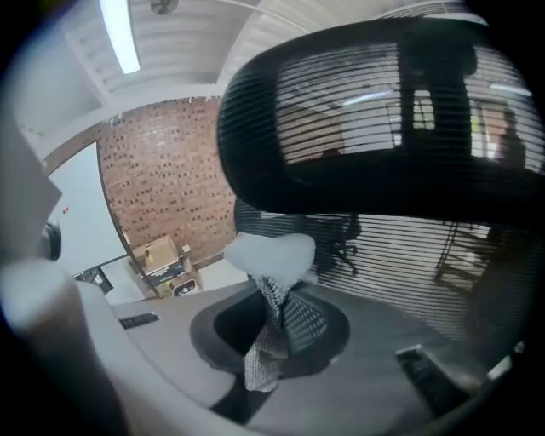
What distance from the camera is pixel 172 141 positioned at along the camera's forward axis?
3.918 ft

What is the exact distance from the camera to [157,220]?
1.267 m

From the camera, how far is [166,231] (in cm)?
134.4

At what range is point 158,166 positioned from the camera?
116.9cm

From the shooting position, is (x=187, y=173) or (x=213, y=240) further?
(x=213, y=240)

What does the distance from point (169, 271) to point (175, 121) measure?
5.774 ft

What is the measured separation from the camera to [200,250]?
163.2 cm

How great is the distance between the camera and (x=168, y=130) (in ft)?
3.698

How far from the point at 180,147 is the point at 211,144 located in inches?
15.96

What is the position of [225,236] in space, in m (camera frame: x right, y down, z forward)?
(-0.722, 0.299, 1.811)

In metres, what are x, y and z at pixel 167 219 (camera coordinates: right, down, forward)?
(-1.334, 0.040, 1.332)

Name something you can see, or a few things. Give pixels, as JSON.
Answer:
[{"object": "cloth", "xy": [268, 256]}]

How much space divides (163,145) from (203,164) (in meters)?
0.568

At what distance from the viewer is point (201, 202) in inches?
60.98

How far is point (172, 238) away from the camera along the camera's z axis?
4.578 ft

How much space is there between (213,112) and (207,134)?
33.6 cm
